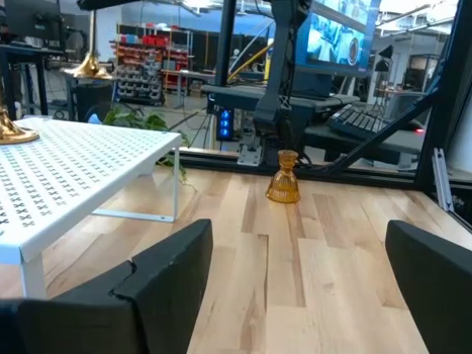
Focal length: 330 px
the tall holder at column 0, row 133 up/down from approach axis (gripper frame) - down: 2.8 cm
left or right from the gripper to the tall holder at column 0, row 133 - left
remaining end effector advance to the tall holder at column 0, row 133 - 28.3 cm
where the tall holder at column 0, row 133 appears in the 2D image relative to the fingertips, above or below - above
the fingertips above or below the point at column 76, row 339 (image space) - above
